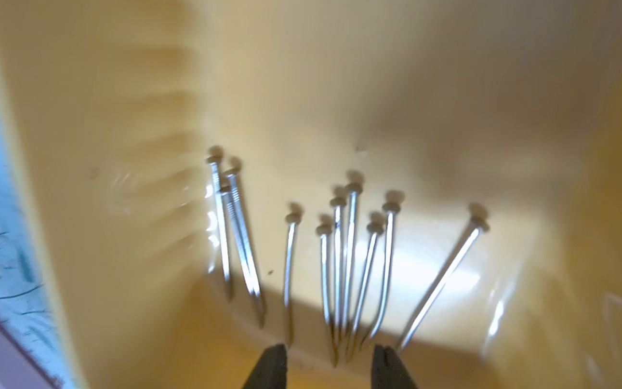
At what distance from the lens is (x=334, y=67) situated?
109 mm

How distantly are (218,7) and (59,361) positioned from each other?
31.8 centimetres

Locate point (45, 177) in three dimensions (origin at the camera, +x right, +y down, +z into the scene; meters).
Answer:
(-0.074, -0.005, 0.097)

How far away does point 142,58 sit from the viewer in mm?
111

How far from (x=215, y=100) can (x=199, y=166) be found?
0.091 ft

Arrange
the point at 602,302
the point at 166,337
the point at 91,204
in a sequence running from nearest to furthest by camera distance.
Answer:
the point at 602,302, the point at 91,204, the point at 166,337

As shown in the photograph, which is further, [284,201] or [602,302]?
[284,201]

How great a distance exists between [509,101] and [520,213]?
0.035 meters

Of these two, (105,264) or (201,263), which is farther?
(201,263)

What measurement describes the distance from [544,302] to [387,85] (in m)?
0.089

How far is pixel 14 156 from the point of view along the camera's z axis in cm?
9.1

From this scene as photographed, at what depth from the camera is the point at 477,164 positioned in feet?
0.334

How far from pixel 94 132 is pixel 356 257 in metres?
0.100

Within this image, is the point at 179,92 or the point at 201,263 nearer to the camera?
the point at 179,92

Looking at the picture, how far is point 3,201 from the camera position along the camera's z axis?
236mm

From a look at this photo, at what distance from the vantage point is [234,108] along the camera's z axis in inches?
5.17

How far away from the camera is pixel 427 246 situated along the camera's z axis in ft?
0.393

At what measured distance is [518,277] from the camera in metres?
0.110

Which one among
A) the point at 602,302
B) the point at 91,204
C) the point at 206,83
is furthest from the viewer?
the point at 206,83

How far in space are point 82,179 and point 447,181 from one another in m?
0.118

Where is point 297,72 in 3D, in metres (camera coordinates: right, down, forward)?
(-0.004, -0.041, 0.115)

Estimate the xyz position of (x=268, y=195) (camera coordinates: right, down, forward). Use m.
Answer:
(-0.018, 0.000, 0.141)

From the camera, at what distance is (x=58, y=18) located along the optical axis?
89 millimetres
